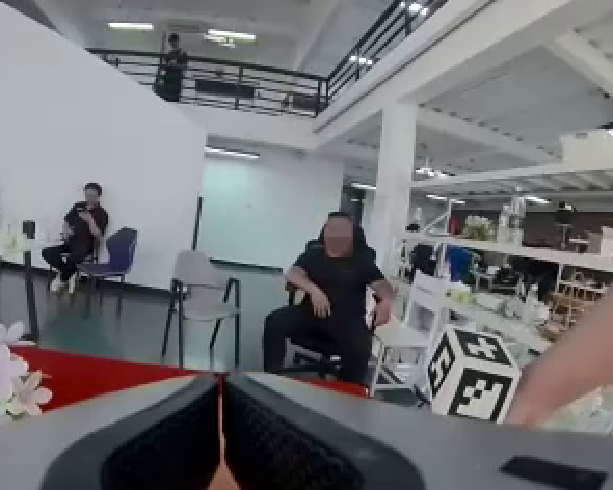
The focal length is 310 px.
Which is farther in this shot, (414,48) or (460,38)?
(414,48)

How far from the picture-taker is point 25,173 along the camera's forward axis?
8.392 feet

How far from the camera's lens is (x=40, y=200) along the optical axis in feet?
8.753

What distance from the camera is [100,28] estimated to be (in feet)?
19.096

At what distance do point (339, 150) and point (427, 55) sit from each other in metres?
3.009

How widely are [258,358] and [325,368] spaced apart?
556 mm

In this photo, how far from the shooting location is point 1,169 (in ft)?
7.951

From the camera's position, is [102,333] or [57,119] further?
[57,119]

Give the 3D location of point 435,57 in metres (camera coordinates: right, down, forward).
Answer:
(1.085, -1.440, 2.297)

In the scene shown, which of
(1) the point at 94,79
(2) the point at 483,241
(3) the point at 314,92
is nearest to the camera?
(2) the point at 483,241

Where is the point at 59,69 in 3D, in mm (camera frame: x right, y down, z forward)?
(-2718, -2065, 2549)

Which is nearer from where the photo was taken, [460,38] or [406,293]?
[460,38]

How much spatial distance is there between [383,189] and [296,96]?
3.315 meters

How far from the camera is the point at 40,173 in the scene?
2631 millimetres

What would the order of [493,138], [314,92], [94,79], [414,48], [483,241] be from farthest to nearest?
[314,92], [493,138], [94,79], [414,48], [483,241]

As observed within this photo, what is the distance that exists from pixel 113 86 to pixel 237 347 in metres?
3.127

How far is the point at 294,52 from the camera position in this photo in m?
7.557

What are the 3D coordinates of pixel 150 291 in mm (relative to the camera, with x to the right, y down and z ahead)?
(-1794, 577, 3359)

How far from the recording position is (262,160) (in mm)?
5514

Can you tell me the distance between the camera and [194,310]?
6.633 ft

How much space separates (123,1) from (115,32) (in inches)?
41.13

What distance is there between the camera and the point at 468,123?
3.740 meters

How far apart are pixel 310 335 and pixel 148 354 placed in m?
1.185
